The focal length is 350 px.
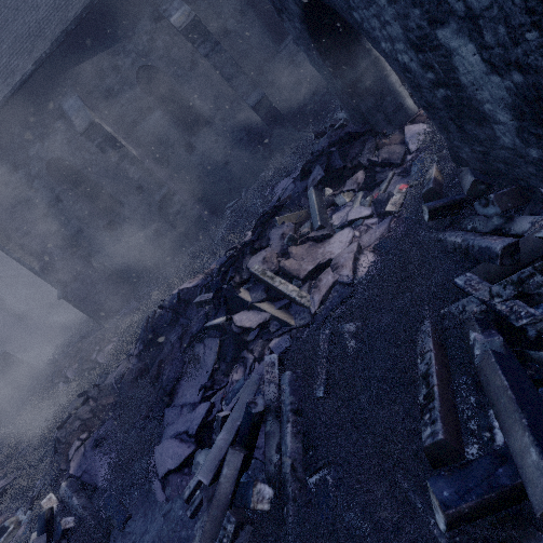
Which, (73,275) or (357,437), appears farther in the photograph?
(73,275)

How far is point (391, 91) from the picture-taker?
6.26 metres

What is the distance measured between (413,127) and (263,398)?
5.37m

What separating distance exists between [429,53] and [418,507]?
3424 millimetres

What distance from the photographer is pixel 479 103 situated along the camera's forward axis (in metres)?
2.65

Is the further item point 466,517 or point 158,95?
point 158,95

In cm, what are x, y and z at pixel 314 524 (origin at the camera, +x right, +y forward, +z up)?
(36, 292, -201)

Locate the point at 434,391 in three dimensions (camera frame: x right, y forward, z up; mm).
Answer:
(1146, 2408, -828)

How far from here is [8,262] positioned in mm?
21759

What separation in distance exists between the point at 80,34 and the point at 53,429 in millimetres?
11180

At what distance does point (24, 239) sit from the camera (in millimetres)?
12306

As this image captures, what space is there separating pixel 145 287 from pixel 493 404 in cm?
1325

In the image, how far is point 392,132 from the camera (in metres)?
6.63

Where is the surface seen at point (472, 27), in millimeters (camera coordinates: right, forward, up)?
(1363, 2132, 1656)

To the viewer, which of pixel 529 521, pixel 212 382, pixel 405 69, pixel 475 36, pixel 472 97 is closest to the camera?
pixel 529 521

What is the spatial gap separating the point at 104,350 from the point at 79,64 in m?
8.83

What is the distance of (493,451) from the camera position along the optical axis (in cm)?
209

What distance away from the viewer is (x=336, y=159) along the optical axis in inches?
268

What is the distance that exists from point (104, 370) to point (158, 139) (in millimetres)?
7561

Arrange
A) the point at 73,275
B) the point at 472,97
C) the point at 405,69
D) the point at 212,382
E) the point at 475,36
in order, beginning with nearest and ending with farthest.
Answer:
the point at 475,36 → the point at 472,97 → the point at 405,69 → the point at 212,382 → the point at 73,275

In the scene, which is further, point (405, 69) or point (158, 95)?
point (158, 95)

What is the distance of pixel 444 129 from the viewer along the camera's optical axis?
3565 mm

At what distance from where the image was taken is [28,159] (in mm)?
11789
